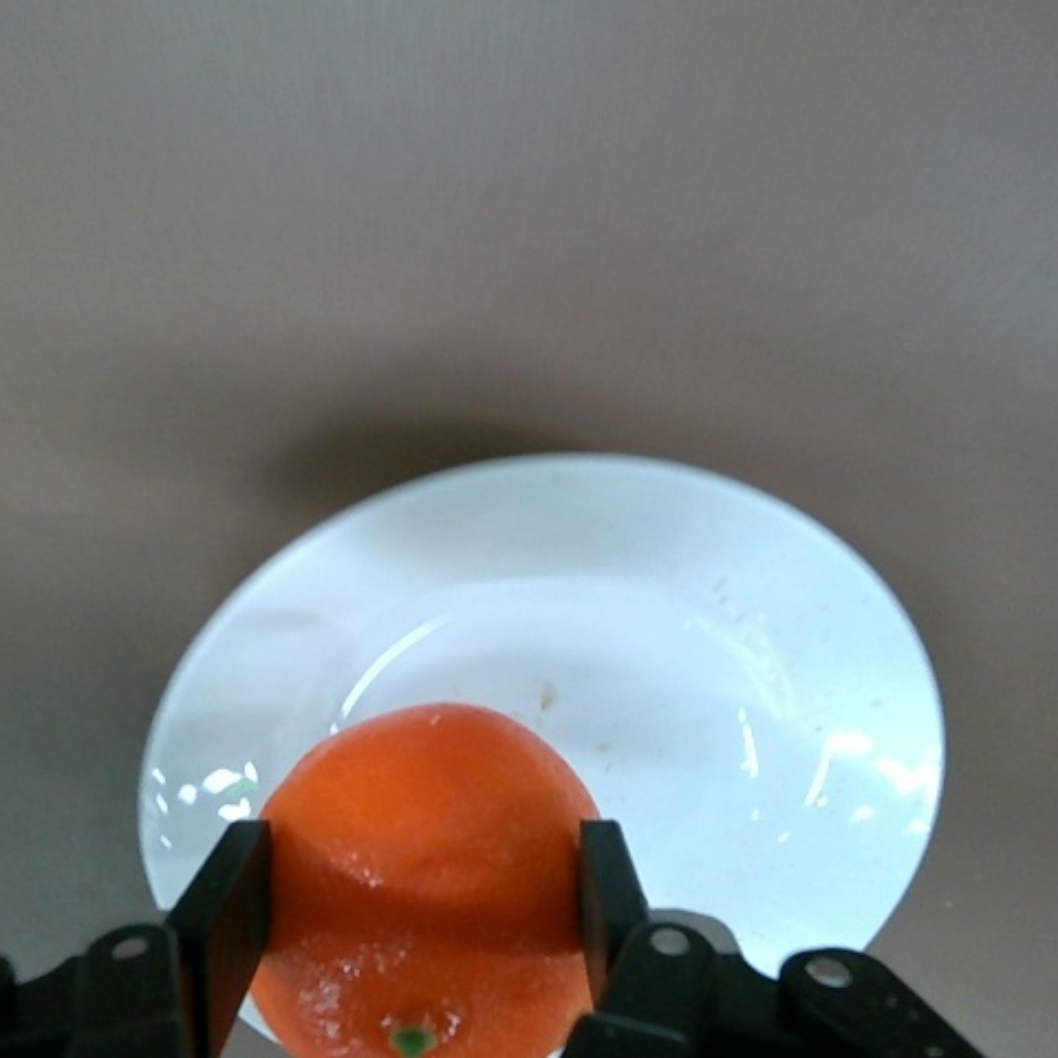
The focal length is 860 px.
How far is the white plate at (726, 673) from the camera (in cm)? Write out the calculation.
Physical size ≈ 22.0 cm
Edges: (183, 658), (941, 741)
Apparent size = √((941 - 183)² + (741 - 658)²) = 763 px
Depth = focal length · physical size / apparent size = 860 · 22.0 / 763 = 24.8 cm
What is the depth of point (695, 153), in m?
0.21
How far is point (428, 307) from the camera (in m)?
0.22
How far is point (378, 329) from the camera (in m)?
0.22
